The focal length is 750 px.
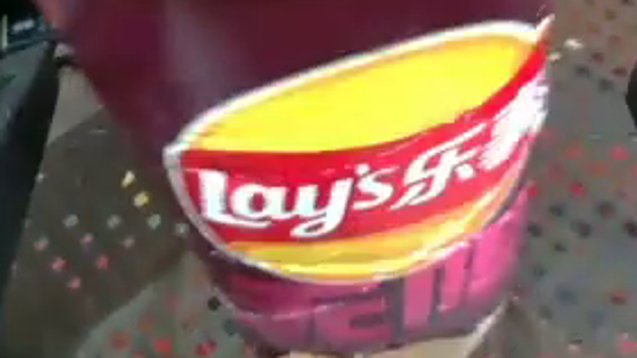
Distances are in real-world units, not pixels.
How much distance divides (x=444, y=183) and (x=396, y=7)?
0.035 m

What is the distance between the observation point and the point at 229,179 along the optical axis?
91 mm

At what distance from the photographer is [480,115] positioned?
3.44 inches

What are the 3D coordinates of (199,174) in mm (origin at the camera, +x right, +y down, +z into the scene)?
(-15, -1, 92)

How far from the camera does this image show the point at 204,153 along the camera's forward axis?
87mm

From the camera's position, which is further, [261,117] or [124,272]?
[124,272]

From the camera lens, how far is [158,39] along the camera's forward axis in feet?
0.229

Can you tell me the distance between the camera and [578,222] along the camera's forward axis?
28.1 cm

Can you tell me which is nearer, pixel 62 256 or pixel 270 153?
pixel 270 153

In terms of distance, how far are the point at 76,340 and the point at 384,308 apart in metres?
0.169

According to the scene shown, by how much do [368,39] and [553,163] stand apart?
24.4cm

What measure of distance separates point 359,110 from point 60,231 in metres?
0.187

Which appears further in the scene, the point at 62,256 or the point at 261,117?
the point at 62,256

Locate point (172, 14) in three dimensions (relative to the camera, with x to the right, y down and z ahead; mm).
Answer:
(-13, -15, 66)

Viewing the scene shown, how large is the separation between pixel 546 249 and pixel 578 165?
0.039 m

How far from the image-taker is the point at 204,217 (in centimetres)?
10.3

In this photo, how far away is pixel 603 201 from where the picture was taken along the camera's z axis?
0.284 metres

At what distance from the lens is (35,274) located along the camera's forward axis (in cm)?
24.0

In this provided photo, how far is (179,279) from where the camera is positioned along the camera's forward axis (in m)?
0.274

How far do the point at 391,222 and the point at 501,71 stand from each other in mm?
27

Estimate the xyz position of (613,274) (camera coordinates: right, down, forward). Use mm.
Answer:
(104, 33, 270)
